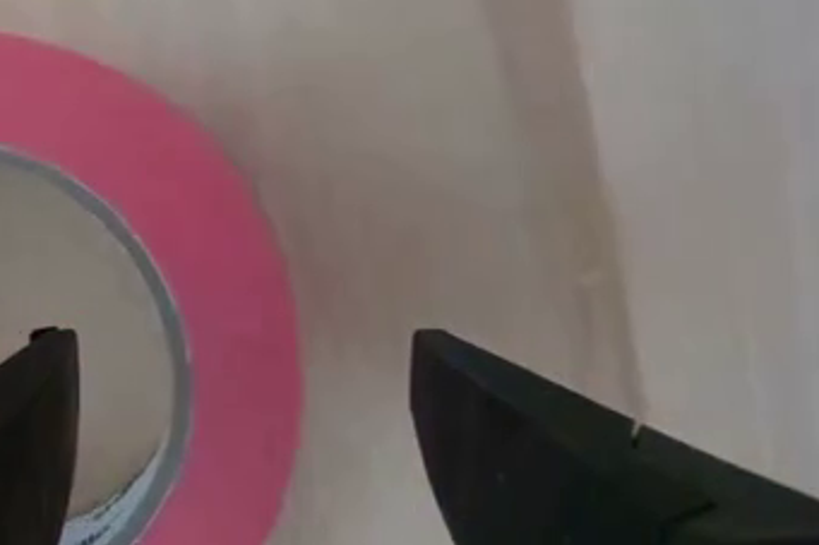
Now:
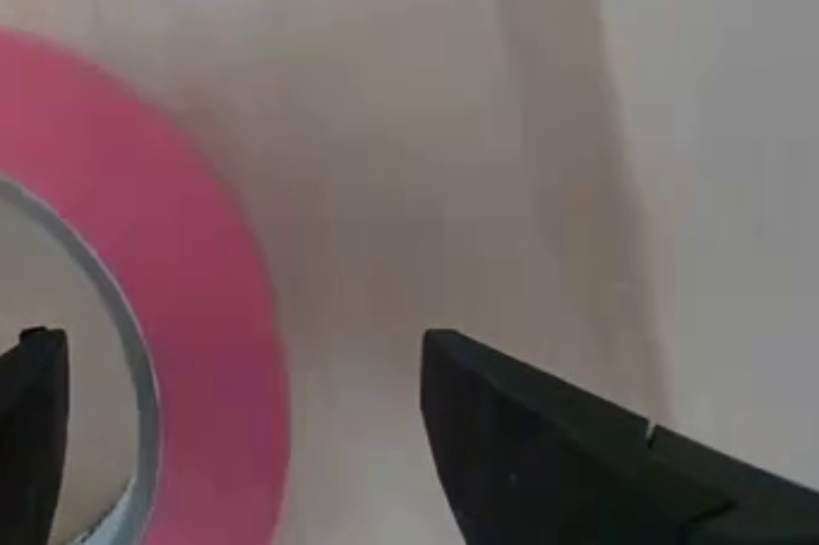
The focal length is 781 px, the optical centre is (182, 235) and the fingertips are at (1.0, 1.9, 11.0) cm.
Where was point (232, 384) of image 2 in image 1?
[254, 356]
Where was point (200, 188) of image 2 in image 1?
[230, 184]
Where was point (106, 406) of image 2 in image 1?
[141, 369]
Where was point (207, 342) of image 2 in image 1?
[234, 317]
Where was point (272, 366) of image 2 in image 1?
[290, 342]
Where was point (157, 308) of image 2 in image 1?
[190, 286]
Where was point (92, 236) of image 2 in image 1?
[135, 224]
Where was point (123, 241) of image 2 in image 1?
[162, 228]
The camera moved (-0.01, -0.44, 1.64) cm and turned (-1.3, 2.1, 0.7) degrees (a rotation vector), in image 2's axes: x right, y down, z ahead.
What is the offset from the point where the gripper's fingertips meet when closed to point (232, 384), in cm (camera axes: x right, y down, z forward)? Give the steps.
In image 1: (254, 356)
Lens distortion: small
With the camera's turn undone = (254, 356) rotated by (1.3, -2.1, -0.7) degrees = (226, 337)
Parallax in y = 337 − 384 = -47 px
Pixels from centre = 337 − 235 = 102 px
Depth = (focal length × move down − pixels from centre × move ahead) ÷ parallax = (781 × (-0.44) − 102 × 1.64) ÷ (-47) = (-343.64 − 167.28) ÷ (-47) = -510.92 ÷ (-47) = 10.9 cm
Right of the camera = (x − centre x) × depth ÷ focal length = (232 − 182) × 10.9 ÷ 781 = 0.7 cm
Down from the camera = (y − centre y) × depth ÷ focal length = (384 − 235) × 10.9 ÷ 781 = 2.1 cm
Offset = (right, down, depth) − fingertips = (0.7, 2.1, 10.9) − (1.0, 1.9, 11.0) = (-0.3, 0.2, -0.1) cm
Between the fingers? yes
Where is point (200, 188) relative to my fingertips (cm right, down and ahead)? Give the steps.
In image 1: (230, 184)
Lens distortion: small
With the camera's turn undone = (230, 184) rotated by (1.3, -2.1, -0.7) degrees = (201, 166)
Parallax in y = 166 − 188 = -22 px
Pixels from centre = 166 − 235 = -69 px
Depth = (focal length × move down − pixels from centre × move ahead) ÷ parallax = (781 × (-0.44) − (-69) × 1.64) ÷ (-22) = (-343.64 − (-113.16)) ÷ (-22) = -230.48 ÷ (-22) = 10.5 cm
Right of the camera = (x − centre x) × depth ÷ focal length = (200 − 182) × 10.5 ÷ 781 = 0.2 cm
Down from the camera = (y − centre y) × depth ÷ focal length = (188 − 235) × 10.5 ÷ 781 = -0.6 cm
Offset = (right, down, depth) − fingertips = (0.2, -0.6, 10.5) − (1.0, 1.9, 11.0) = (-0.8, -2.5, -0.5) cm
Between the fingers? no
